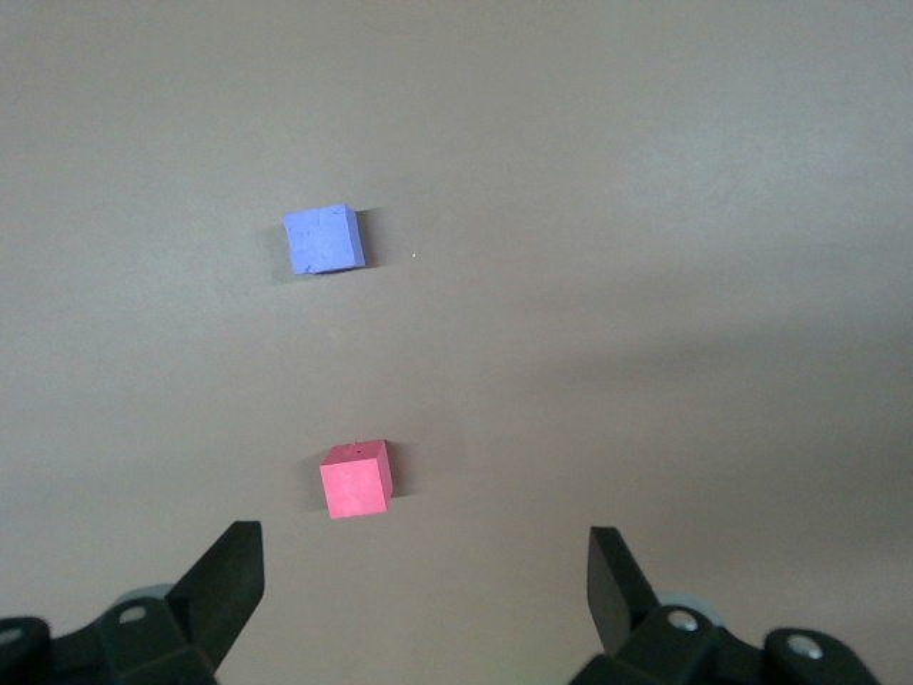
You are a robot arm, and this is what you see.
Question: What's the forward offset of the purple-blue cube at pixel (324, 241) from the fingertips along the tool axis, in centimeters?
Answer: 38.2 cm or so.

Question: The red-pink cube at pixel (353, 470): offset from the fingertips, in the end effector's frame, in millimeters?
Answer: Measured from the fingertips in the gripper's own frame, the red-pink cube at pixel (353, 470) lies 101 mm left, 97 mm down and 395 mm forward.

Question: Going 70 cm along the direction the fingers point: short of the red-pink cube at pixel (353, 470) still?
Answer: Nope.

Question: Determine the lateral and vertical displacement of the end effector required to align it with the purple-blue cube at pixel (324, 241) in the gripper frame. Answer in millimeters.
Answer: The sideways and vertical offset from the gripper's axis to the purple-blue cube at pixel (324, 241) is 122 mm left and 132 mm up.

